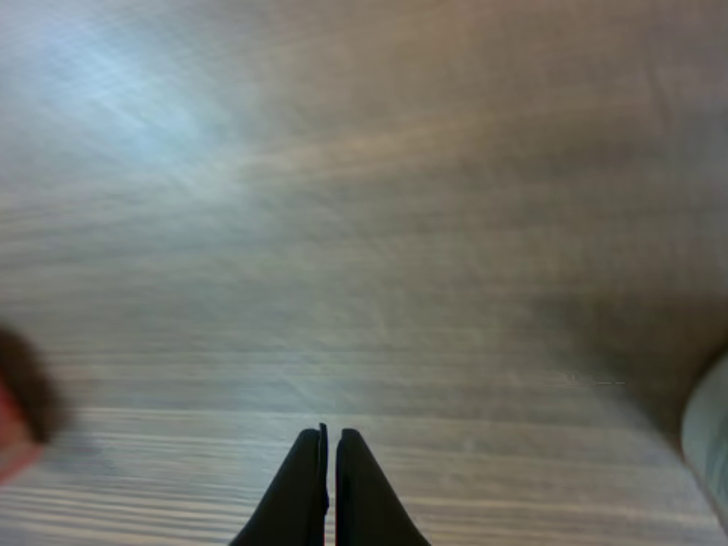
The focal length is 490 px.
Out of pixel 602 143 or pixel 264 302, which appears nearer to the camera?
pixel 602 143

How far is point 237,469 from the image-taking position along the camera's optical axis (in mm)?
197

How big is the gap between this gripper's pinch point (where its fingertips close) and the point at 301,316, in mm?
78

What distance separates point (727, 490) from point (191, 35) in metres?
0.189

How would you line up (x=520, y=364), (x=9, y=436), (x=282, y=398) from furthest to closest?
(x=9, y=436) → (x=282, y=398) → (x=520, y=364)

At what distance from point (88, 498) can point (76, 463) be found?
0.020 metres

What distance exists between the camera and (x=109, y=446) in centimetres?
21.0

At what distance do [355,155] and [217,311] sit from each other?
7.6 centimetres

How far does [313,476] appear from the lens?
7.2cm

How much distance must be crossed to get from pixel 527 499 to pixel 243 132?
0.508 ft

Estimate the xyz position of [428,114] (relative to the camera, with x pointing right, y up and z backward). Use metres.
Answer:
(0.018, 0.044, -0.139)

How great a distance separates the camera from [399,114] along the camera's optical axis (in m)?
0.141

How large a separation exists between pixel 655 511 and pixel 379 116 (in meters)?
0.152

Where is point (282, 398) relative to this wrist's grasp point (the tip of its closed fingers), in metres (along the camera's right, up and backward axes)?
(-0.024, -0.012, -0.086)

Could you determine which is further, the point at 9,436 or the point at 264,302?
the point at 9,436

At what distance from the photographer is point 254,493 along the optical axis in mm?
199

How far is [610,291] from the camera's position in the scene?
144mm

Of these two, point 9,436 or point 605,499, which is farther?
point 9,436

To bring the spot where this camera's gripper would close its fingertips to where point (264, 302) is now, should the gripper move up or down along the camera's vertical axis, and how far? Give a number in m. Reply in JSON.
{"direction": "up", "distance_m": 0.024}

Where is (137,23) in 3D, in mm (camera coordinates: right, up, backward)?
(-71, 78, -148)

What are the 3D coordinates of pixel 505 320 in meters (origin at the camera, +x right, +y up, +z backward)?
(0.043, -0.015, -0.153)

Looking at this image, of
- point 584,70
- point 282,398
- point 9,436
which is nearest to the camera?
point 584,70

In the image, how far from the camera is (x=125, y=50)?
152mm

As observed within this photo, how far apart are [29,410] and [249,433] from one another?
11.2cm

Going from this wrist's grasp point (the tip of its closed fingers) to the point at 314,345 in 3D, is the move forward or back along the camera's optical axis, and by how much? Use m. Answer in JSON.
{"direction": "forward", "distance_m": 0.076}

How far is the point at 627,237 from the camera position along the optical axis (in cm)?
13.8

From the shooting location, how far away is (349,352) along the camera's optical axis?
168 mm
